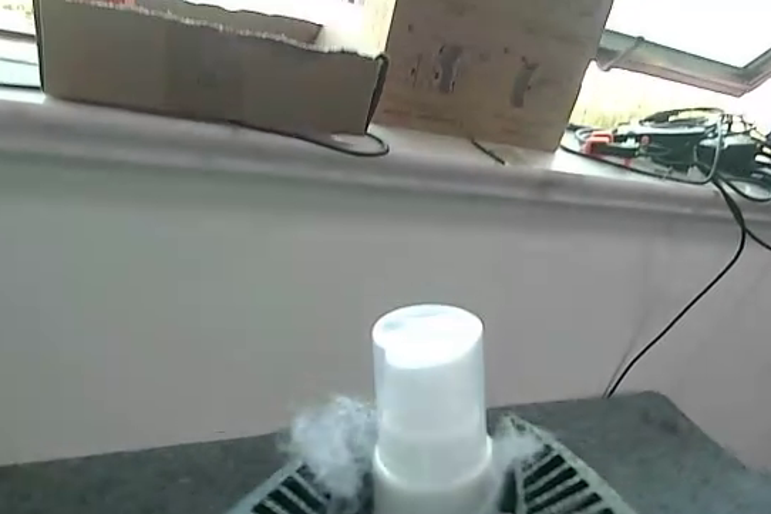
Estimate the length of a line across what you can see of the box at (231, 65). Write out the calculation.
Physical size ≈ 19.3 cm
Edges: (39, 37), (380, 88)
Size in the image = sqrt((380 - 39)^2 + (88 - 37)^2) = 345 px
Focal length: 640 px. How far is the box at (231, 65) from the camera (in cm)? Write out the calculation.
Depth = focal length * physical size / size in the image = 640 * 19.3 / 345 = 35.8 cm
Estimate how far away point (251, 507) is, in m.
0.105
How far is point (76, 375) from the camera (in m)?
0.453
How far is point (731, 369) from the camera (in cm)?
85.0
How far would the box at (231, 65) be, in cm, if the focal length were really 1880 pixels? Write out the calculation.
Depth = focal length * physical size / size in the image = 1880 * 19.3 / 345 = 105.2 cm
